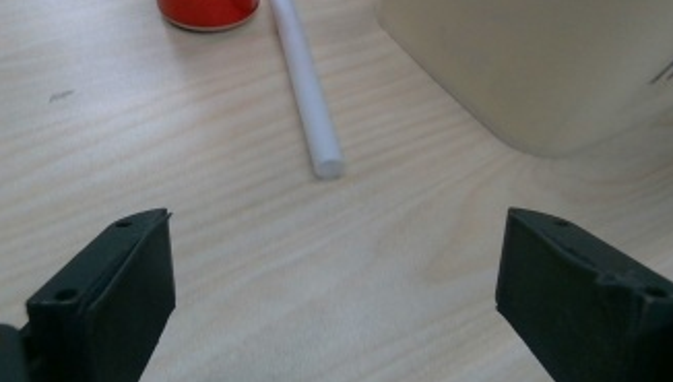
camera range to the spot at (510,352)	15.4 centimeters
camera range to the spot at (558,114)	19.3 centimeters
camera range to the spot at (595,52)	17.0 centimeters
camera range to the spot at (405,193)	18.9 centimeters
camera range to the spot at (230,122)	20.1 centimeters
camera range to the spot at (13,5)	23.5 centimeters
